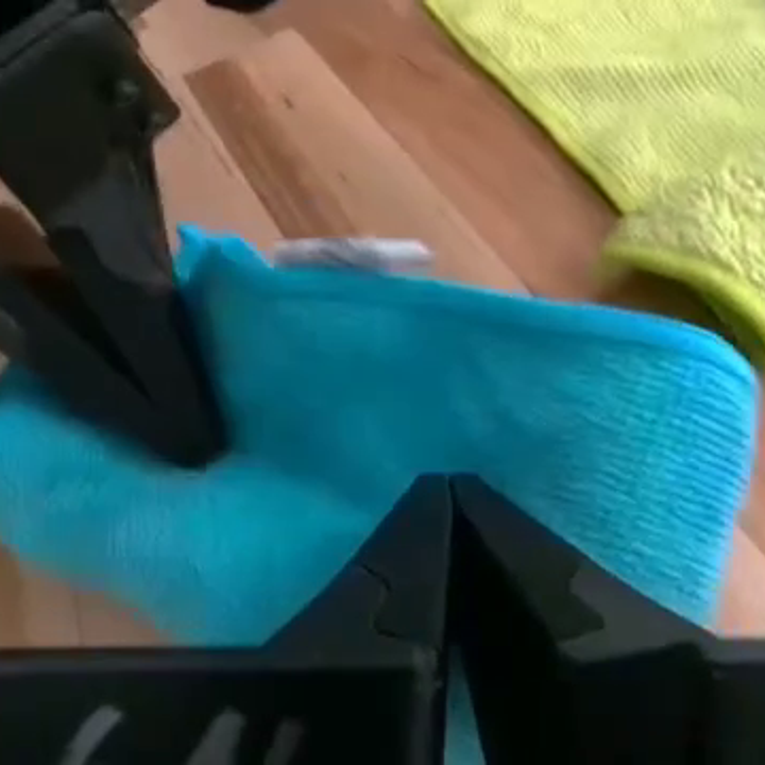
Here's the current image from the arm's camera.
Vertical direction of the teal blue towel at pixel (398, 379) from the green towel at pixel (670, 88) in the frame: down
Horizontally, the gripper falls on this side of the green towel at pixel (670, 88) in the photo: left
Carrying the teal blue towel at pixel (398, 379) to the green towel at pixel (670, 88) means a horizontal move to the right in the frame.
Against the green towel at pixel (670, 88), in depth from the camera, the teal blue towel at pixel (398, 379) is closer.
